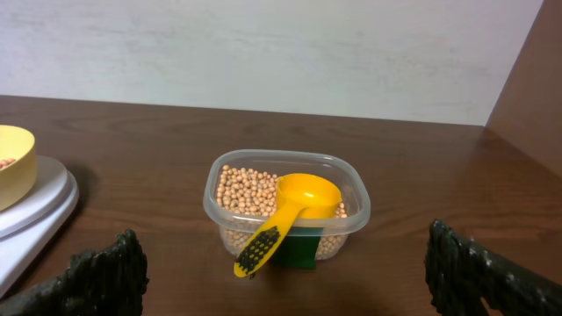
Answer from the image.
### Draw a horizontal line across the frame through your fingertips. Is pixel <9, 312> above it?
No.

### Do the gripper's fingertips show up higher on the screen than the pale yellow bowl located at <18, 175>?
No.

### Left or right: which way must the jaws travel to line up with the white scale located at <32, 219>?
left

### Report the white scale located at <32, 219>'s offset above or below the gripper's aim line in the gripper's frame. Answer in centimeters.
The TCP, moving up or down in the gripper's frame to center on the white scale located at <32, 219>, needs to go 9.5 centimeters down.

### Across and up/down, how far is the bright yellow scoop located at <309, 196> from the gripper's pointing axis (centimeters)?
The gripper should go 3.1 centimeters to the right and 8.8 centimeters down.

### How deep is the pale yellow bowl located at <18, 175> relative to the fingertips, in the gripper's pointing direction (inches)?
6.1 inches in the pointing direction.

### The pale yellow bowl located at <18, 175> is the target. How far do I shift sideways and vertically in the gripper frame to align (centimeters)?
The in-plane displacement from the gripper axis to the pale yellow bowl located at <18, 175> amounts to 24.0 centimeters to the left and 5.2 centimeters down.

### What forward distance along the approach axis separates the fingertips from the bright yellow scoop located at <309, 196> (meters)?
Roughly 0.180 meters ahead of the tips.

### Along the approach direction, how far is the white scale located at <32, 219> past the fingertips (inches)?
Approx. 5.7 inches.

